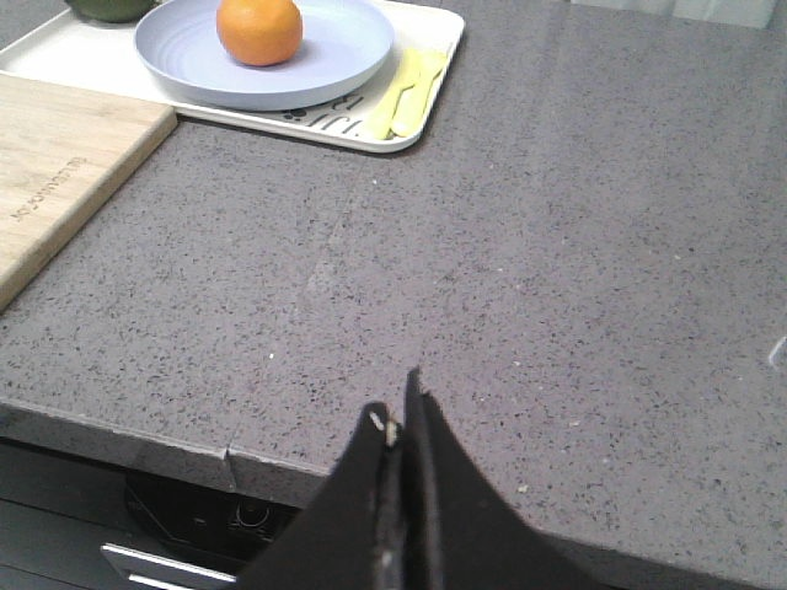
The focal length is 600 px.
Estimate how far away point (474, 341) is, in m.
0.341
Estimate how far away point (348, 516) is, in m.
0.075
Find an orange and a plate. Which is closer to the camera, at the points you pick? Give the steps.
Orange: at (261, 31), depth ≈ 50.2 cm
Plate: at (348, 36), depth ≈ 59.4 cm
Compare the depths: 50.2 < 59.4
Closer to the camera: orange
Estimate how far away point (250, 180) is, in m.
0.436
